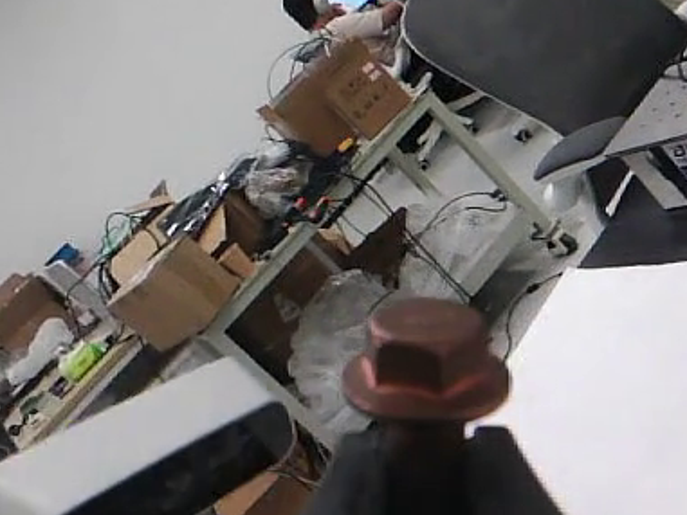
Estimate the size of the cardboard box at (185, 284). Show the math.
True size ≈ 27.0 cm
Opposite edges: (138, 332), (212, 258)
Apparent size = √((212 − 138)² + (332 − 258)²) = 105 px
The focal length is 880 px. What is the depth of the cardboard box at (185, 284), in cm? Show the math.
Depth = focal length × true size / apparent size = 880 × 27.0 / 105 = 226.3 cm
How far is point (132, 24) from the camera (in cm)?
382.3
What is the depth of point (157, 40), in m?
3.855
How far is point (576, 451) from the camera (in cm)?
66.4
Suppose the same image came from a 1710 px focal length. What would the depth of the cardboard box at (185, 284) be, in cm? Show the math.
Depth = focal length × true size / apparent size = 1710 × 27.0 / 105 = 439.7 cm
